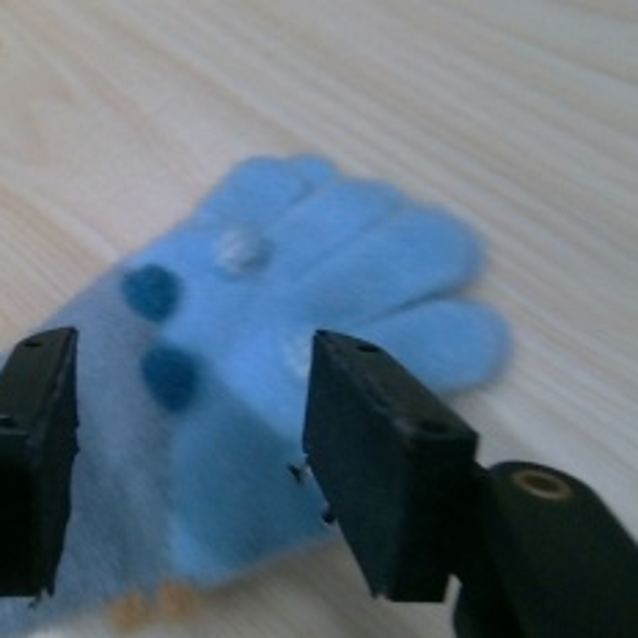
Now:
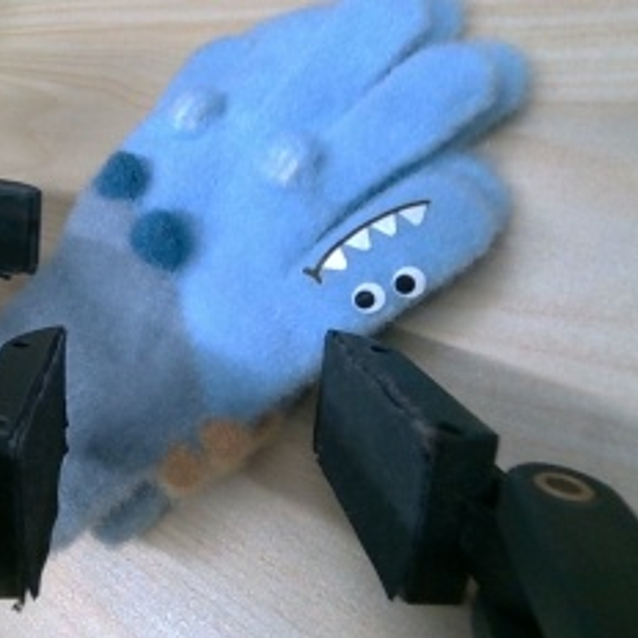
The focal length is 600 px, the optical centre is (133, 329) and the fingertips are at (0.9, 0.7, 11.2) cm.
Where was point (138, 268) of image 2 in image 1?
[141, 396]
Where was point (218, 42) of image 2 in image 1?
[262, 162]
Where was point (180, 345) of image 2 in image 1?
[159, 489]
